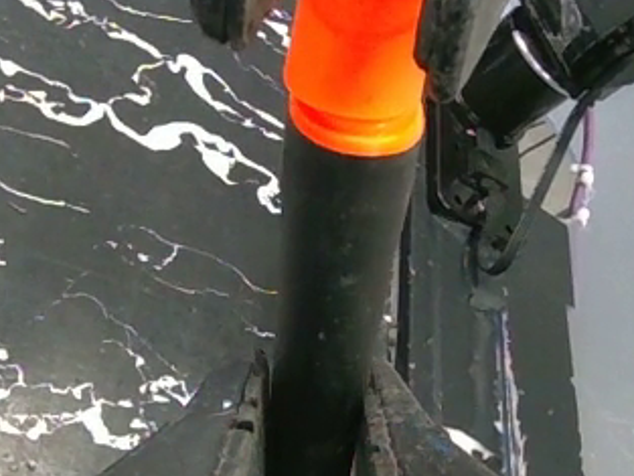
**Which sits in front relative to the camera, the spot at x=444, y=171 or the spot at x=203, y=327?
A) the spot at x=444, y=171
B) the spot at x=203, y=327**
B

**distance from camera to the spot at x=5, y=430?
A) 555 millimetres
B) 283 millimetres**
B

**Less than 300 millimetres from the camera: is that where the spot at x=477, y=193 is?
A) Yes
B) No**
B

